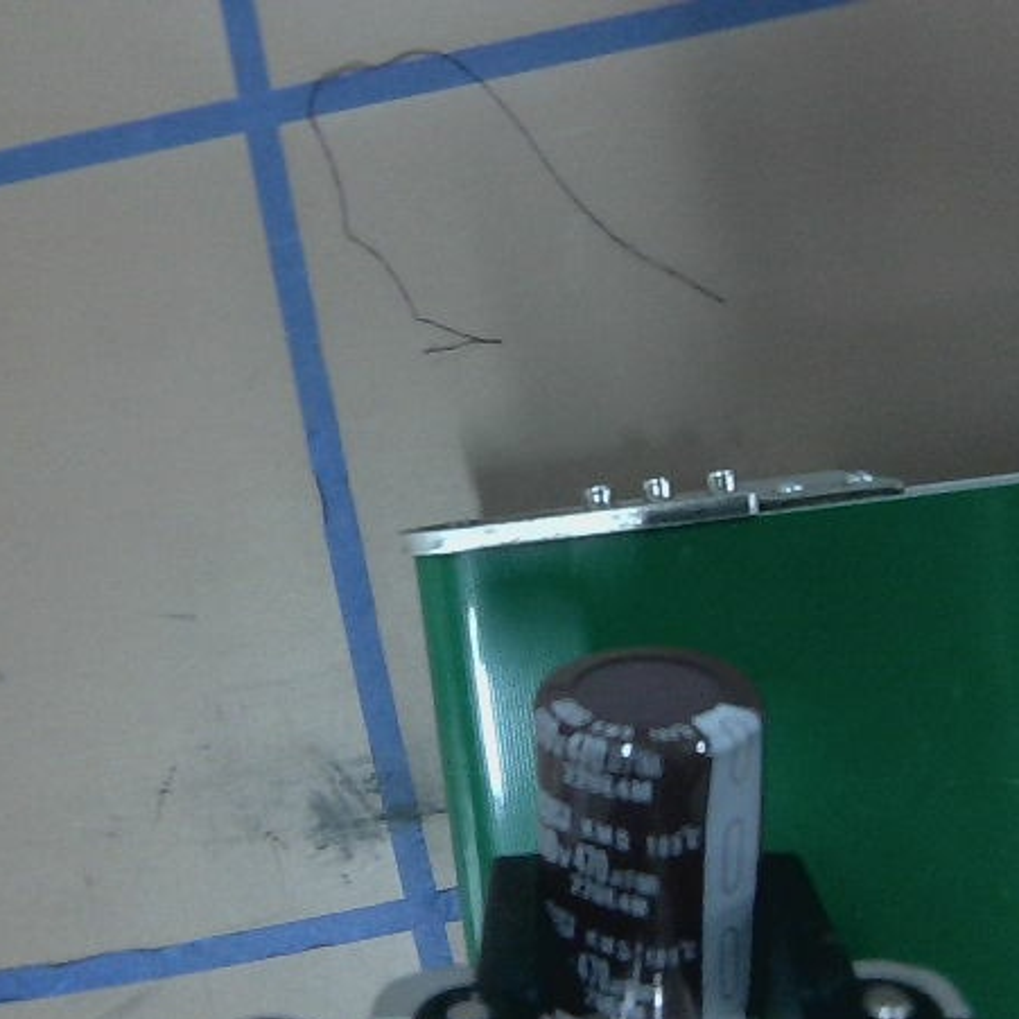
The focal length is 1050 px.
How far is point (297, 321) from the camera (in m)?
0.307
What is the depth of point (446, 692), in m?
0.245
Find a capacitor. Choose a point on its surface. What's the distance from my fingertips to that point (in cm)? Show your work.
Where the fingertips would meet: at (642, 921), depth ≈ 16.0 cm
Capacitor: at (649, 733), depth ≈ 13.5 cm
Ahead = object depth - fingertip depth = 13.5 - 16.0 = -2.5 cm
Right of the fingertips ≈ -0.1 cm
Down from the fingertips ≈ -3.3 cm
Straight-line distance = sqrt(ahead^2 + right^2 + down^2) = sqrt((-2.5)^2 + (-0.1)^2 + (-3.3)^2) = 4.1 cm
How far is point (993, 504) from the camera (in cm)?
23.6
